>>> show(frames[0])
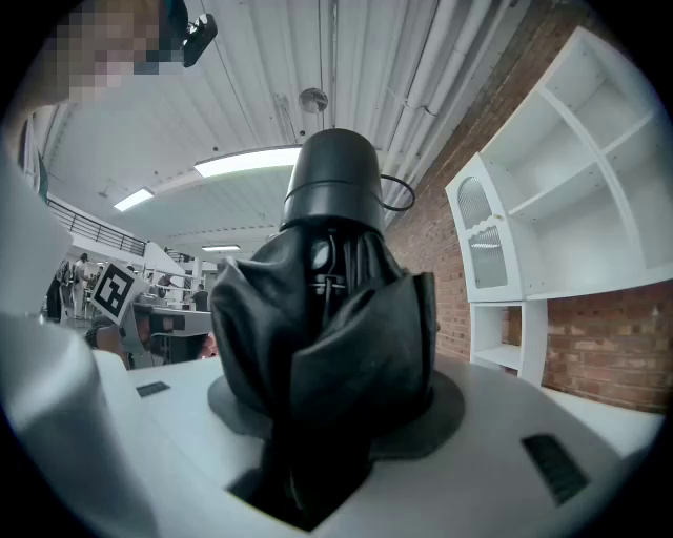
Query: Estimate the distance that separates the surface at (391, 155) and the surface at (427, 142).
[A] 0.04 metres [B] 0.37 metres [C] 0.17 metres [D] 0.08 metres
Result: B
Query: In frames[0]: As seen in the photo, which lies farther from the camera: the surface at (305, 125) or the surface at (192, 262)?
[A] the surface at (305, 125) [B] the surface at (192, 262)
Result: B
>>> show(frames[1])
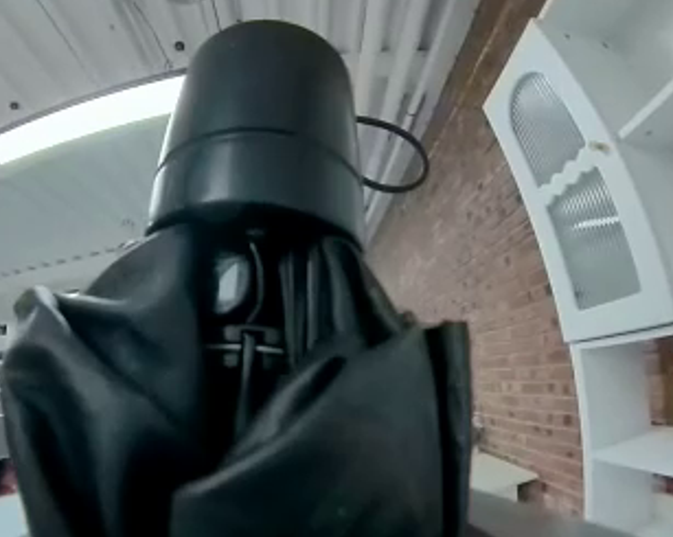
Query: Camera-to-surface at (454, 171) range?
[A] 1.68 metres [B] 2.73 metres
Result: A
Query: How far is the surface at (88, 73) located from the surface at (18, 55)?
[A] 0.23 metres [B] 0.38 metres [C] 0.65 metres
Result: B
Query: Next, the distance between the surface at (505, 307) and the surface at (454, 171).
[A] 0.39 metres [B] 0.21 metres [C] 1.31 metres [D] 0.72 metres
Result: D
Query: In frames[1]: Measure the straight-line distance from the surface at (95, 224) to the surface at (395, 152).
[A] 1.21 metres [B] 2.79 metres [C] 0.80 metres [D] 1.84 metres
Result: B
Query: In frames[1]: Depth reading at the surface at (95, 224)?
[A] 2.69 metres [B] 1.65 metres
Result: A
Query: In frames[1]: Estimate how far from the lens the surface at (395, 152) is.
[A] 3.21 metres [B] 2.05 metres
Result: B
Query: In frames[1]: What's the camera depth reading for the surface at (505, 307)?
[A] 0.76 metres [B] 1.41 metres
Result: B
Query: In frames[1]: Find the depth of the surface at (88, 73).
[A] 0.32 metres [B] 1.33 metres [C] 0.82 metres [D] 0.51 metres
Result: B
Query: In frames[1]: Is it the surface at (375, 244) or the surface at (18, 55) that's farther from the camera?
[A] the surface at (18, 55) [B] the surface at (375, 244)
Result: B
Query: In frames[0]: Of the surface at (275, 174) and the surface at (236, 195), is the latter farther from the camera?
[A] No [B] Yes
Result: B
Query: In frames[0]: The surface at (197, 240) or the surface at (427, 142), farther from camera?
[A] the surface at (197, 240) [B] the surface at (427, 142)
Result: A
